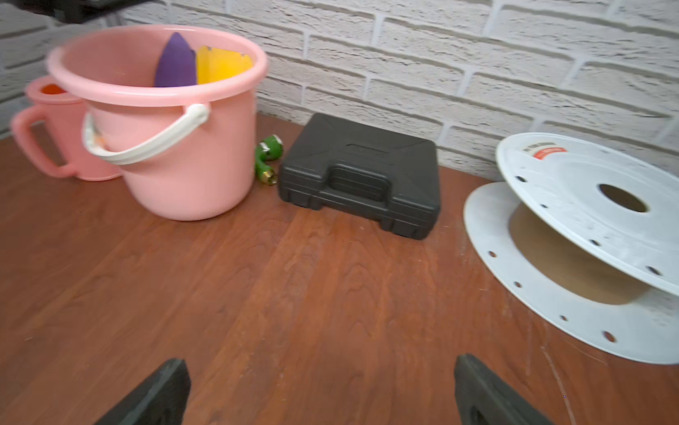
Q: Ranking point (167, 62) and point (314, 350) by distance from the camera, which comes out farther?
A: Point (167, 62)
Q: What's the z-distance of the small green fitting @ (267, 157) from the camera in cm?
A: ~47.9 cm
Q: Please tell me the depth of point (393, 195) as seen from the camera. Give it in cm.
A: ~38.4 cm
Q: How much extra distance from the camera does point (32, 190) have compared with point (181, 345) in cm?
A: ~11.1 cm
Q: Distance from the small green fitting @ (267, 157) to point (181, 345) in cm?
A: ~30.4 cm
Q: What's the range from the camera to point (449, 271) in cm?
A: ~38.5 cm
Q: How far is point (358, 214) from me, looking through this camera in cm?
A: ~42.8 cm
